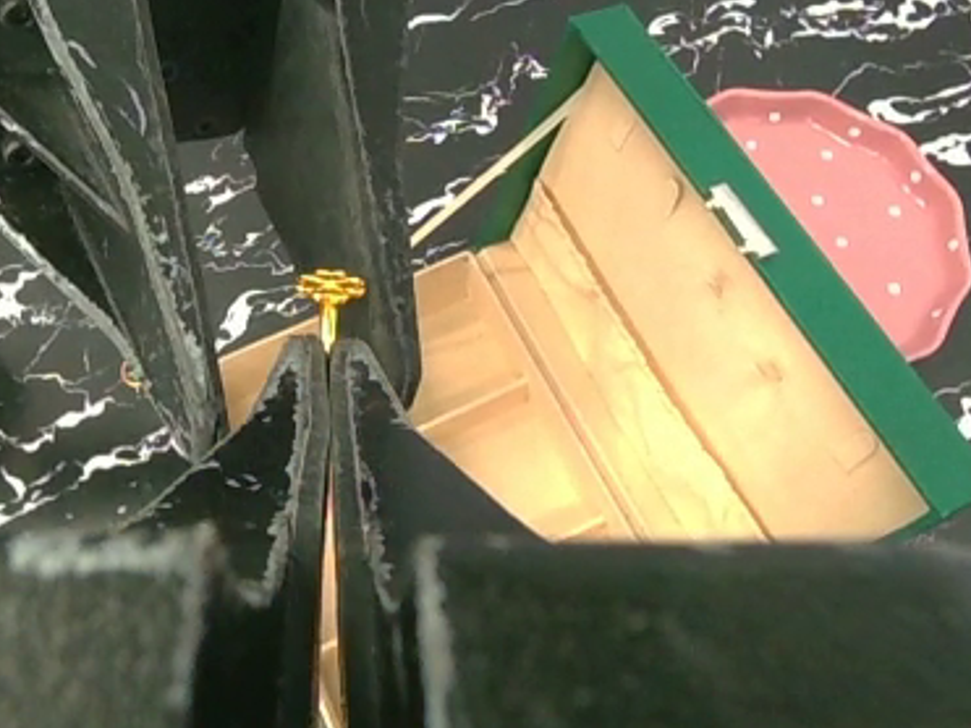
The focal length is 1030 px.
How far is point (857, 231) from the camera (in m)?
0.598
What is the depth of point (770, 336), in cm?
39.4
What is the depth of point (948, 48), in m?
0.664
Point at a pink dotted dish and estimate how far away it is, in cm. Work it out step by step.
Location: (849, 174)
Endpoints: (788, 92), (955, 307)
Apparent size = √((955 - 788)² + (307 - 92)²) = 272 px
Physical size ≈ 16.0 cm
Distance from the camera = focal length · physical size / apparent size = 1030 · 16.0 / 272 = 60.6 cm
